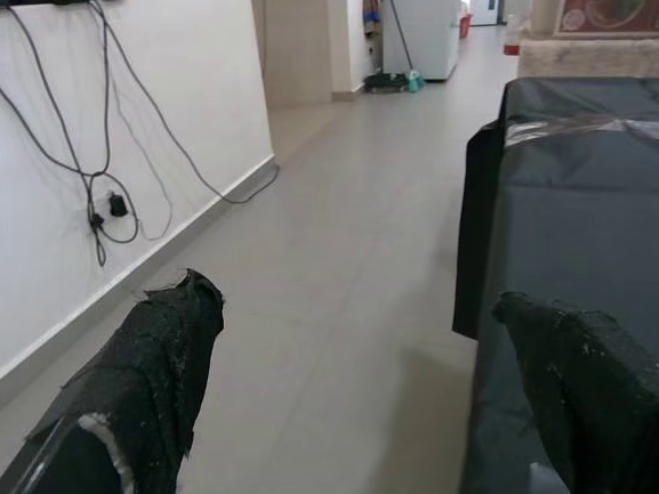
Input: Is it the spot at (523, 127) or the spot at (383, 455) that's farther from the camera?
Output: spot at (383, 455)
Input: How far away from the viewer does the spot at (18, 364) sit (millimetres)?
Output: 1114
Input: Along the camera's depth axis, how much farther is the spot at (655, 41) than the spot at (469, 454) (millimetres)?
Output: 619
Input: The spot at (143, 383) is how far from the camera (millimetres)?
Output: 67
